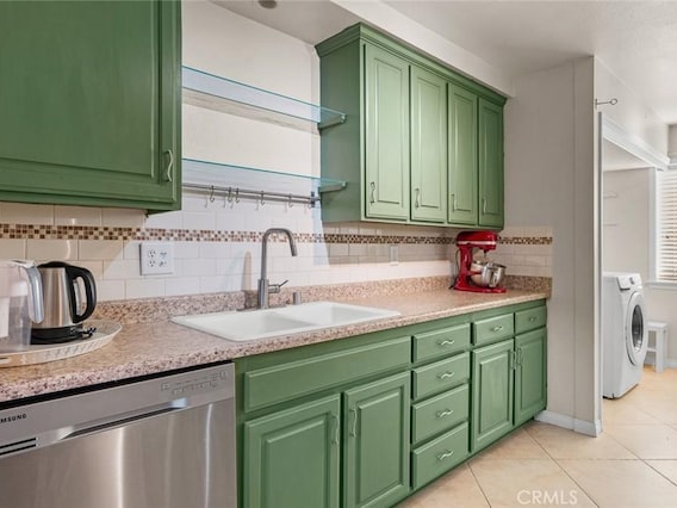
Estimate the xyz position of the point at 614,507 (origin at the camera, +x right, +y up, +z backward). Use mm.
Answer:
(1273, -1168, -1929)

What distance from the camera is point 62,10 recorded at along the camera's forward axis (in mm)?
1255

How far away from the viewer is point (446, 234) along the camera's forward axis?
3146 millimetres

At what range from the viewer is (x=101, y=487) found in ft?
3.52

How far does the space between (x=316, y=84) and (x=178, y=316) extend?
1.42m

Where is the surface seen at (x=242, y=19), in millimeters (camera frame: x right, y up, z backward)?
(-452, 1105, -2018)

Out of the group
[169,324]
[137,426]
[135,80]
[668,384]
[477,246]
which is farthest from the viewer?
[668,384]

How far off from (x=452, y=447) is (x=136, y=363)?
1643 mm

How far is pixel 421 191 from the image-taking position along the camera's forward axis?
2477 mm

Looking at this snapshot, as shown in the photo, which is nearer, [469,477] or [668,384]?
[469,477]

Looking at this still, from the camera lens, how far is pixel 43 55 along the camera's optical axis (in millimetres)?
1228

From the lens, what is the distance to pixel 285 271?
216 centimetres

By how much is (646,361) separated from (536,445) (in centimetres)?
258

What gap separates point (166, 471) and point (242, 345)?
1.28ft

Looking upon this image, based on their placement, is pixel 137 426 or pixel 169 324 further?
pixel 169 324

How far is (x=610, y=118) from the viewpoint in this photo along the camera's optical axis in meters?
2.94

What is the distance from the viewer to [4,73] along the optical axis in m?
1.17

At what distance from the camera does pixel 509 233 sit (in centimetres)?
309

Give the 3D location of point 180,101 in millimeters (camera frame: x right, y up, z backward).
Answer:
(-549, 530, -1496)

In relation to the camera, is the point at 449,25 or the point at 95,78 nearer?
the point at 95,78

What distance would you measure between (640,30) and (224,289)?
267 centimetres

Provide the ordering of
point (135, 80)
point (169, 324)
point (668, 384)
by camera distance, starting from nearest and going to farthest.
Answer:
point (135, 80)
point (169, 324)
point (668, 384)

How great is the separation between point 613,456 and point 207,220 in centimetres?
258
